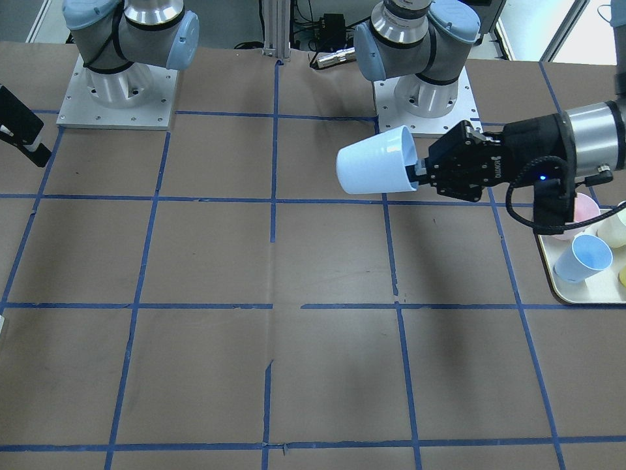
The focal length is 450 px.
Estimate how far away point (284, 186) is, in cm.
99.2
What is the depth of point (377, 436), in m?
0.75
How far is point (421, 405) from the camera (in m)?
0.78
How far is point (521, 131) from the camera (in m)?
0.49
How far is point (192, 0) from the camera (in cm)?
235.2
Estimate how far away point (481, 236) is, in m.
0.95
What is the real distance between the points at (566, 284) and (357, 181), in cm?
60.6
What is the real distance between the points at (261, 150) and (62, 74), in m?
0.56
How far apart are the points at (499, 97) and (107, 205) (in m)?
0.98
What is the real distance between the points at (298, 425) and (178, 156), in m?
0.63
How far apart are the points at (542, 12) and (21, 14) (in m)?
2.93
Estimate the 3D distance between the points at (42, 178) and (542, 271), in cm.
105.9
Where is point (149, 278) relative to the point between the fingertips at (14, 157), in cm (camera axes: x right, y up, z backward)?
3.8, -17.0, -34.0
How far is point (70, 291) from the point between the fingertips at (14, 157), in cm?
38.7
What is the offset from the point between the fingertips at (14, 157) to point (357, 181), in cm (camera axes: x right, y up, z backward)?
40.0, -2.7, -0.1
